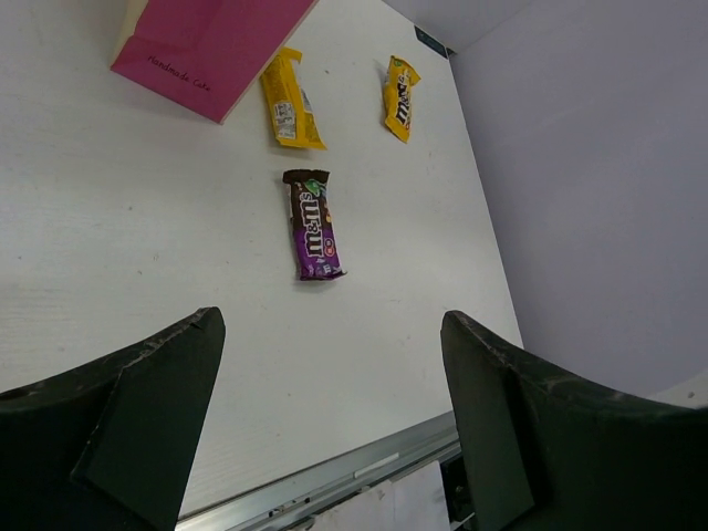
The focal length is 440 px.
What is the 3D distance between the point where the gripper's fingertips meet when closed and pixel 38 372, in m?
0.248

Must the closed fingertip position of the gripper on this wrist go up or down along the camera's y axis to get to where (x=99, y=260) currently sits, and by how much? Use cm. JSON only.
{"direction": "up", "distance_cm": 2.4}

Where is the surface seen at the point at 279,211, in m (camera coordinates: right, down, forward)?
(-0.072, -0.063, 0.471)

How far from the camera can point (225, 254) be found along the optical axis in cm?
41.0

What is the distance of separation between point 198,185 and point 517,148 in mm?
681

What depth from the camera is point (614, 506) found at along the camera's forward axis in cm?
5.7

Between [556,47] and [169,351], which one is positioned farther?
[556,47]

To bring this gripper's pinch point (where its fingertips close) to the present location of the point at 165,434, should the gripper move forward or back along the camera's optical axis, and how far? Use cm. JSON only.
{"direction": "back", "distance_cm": 4.4}

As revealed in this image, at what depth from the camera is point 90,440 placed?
2.95 inches

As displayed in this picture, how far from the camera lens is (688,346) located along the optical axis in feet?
2.215

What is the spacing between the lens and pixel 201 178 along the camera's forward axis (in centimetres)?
41.4

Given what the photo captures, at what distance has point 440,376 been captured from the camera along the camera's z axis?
1.940ft

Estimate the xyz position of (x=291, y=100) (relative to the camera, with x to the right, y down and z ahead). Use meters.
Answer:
(-0.062, -0.193, 0.492)

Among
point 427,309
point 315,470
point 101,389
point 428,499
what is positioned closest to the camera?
point 101,389

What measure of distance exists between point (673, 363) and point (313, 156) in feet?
2.143

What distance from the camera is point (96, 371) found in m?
0.090

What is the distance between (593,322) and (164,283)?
72.3cm

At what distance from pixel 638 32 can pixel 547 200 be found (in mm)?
305

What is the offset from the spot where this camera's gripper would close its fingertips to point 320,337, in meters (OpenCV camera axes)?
(-0.022, 0.056, 0.314)

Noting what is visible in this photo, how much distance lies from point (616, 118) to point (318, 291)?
0.631 m

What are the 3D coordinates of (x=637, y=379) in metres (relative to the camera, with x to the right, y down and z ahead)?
(0.491, 0.185, 0.721)

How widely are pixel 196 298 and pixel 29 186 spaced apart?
147mm

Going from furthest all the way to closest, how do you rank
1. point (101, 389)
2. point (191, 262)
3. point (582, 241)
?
point (582, 241)
point (191, 262)
point (101, 389)

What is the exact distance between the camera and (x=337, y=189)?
54.9 centimetres

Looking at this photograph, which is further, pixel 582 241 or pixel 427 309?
pixel 582 241

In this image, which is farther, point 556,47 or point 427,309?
point 556,47

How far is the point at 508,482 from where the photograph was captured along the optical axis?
0.087 m
